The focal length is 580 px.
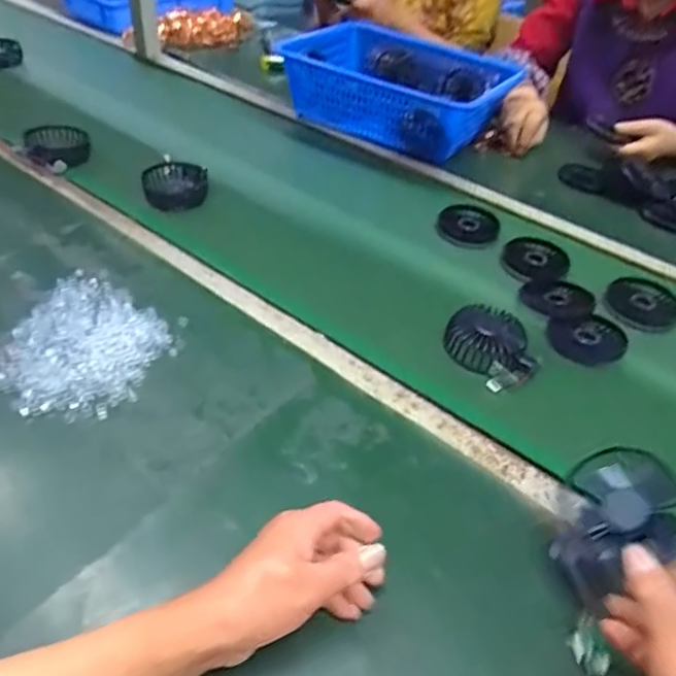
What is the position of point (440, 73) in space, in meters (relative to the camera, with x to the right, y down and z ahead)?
(0.187, -0.482, 1.059)

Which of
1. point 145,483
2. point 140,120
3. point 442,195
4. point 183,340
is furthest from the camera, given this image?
point 140,120

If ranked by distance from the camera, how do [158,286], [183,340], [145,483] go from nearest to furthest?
[145,483] → [183,340] → [158,286]

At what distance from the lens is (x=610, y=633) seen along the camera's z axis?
0.375 m

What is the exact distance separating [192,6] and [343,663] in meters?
1.418

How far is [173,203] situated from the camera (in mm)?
780

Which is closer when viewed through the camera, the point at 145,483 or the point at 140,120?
the point at 145,483

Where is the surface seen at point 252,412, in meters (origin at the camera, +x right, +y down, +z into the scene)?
(-0.079, 0.070, 0.542)

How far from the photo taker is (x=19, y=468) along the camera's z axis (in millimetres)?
499

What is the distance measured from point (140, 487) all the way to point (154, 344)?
0.159 m

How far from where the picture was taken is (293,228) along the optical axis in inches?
32.29

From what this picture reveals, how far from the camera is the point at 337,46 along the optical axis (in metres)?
1.079

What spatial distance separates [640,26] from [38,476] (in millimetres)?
1148

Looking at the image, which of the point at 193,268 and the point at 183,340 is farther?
the point at 193,268

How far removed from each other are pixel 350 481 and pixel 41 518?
253mm

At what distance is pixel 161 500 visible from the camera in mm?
472

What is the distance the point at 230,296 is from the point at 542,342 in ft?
1.188

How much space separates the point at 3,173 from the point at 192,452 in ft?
1.828

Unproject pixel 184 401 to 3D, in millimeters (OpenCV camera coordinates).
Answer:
(-144, 59, 545)

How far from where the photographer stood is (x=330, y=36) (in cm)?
105.9

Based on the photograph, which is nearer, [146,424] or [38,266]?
[146,424]

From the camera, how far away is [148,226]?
0.767m

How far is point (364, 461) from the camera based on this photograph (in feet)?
1.681
